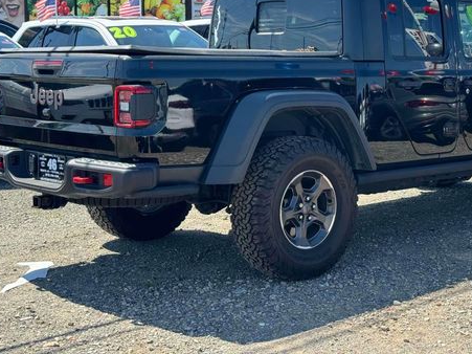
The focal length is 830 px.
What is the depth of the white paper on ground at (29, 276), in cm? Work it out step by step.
Edge pixels: (5, 284), (54, 266)
Real size ≈ 33.4 cm
Size in the image = sqrt((54 - 5)^2 + (284 - 266)^2) = 52 px
Depth = focal length * real size / size in the image = 830 * 33.4 / 52 = 533.1 cm
